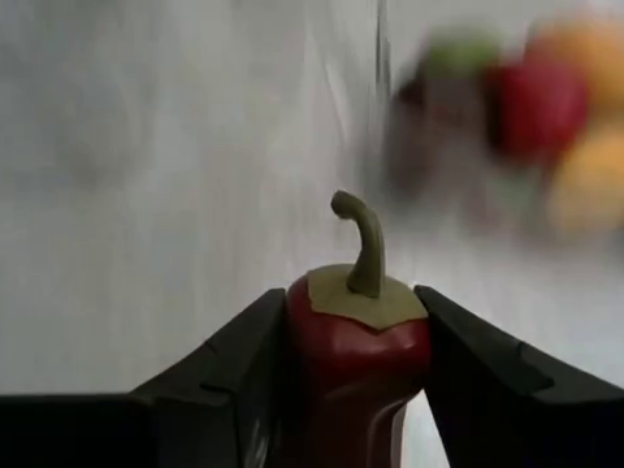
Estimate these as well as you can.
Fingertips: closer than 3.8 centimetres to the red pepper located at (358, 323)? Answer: yes
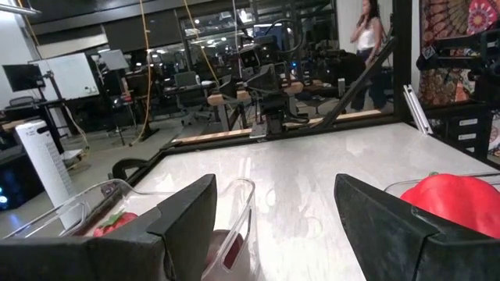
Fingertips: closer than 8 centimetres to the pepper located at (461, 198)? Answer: no
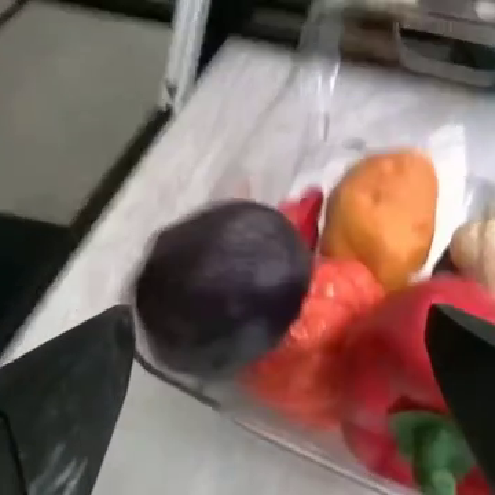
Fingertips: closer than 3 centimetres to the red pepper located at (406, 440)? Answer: no
